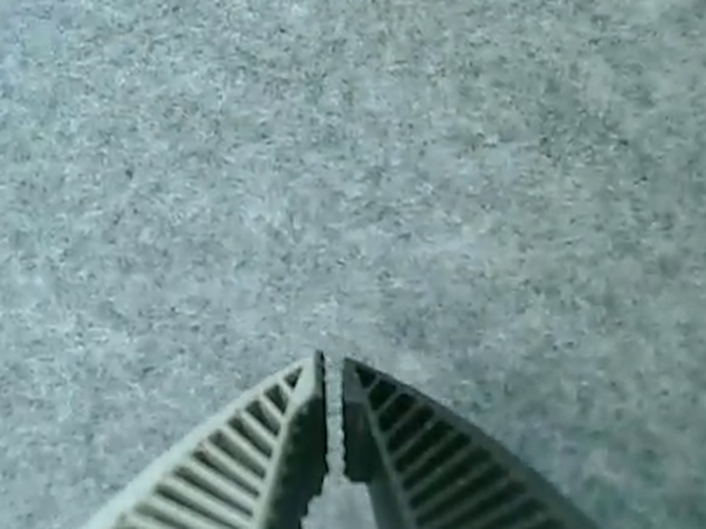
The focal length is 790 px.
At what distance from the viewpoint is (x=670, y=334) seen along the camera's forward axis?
0.499ft

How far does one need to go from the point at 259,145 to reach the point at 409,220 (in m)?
0.041

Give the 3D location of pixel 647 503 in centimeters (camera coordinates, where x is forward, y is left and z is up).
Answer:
(14.3, -5.4, -4.4)

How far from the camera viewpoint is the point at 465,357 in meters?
0.158

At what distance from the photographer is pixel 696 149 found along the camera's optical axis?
16.4 centimetres

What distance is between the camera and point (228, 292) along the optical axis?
173mm

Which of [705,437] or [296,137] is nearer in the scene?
[705,437]

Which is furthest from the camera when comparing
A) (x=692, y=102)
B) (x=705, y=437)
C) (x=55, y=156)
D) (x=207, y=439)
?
(x=55, y=156)

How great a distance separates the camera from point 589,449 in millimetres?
148

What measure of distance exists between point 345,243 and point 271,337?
2.6cm

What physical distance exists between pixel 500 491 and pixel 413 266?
0.075 meters

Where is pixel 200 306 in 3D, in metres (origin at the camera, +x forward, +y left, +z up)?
(0.173, 0.033, -0.009)

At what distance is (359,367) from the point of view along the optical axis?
131mm

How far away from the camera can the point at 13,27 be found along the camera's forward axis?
21.0 centimetres

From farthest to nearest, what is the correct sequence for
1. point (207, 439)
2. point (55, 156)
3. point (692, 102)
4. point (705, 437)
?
point (55, 156), point (692, 102), point (705, 437), point (207, 439)

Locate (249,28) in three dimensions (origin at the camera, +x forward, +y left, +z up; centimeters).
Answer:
(19.6, 2.6, 5.9)

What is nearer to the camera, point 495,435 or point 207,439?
point 207,439

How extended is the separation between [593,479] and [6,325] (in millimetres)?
129

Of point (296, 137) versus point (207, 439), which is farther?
point (296, 137)

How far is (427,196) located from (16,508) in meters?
0.106

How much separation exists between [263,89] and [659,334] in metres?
0.106

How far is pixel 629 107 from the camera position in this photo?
0.170 m

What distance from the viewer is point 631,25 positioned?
0.578 ft
